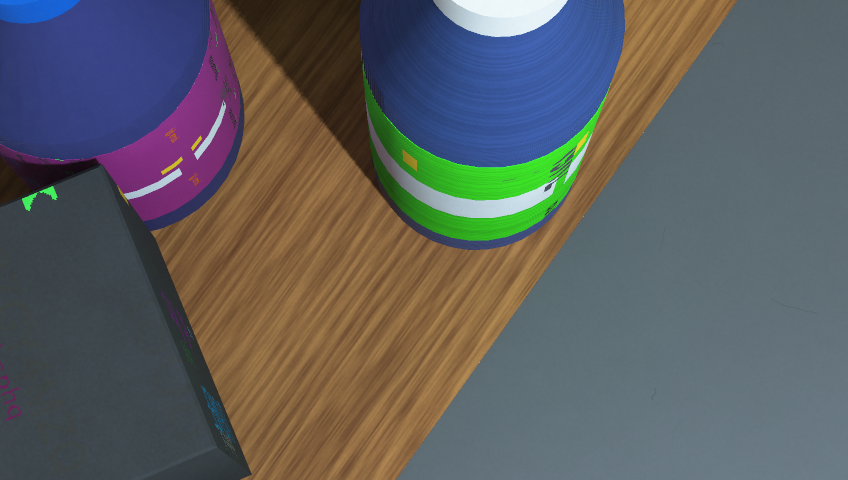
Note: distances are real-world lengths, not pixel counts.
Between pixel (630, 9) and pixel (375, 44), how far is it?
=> 153 millimeters
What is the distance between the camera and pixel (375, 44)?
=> 428 millimeters
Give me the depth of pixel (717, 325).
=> 551 millimeters
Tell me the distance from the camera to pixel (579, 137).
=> 456 millimeters
